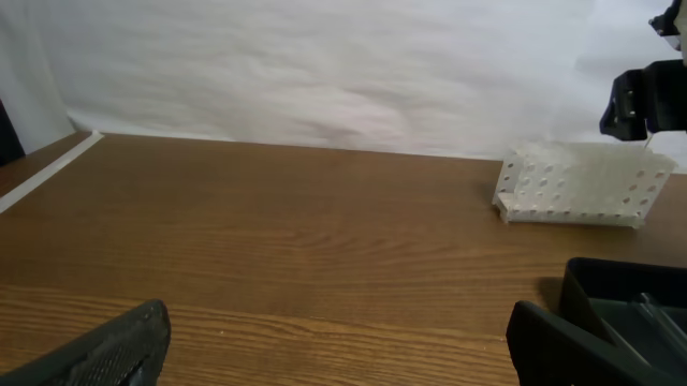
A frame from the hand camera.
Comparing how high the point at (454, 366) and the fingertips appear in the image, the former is lower.
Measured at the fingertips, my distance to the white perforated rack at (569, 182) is 44 cm.
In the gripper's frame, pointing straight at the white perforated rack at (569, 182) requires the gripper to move down.
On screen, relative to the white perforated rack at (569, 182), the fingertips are lower.
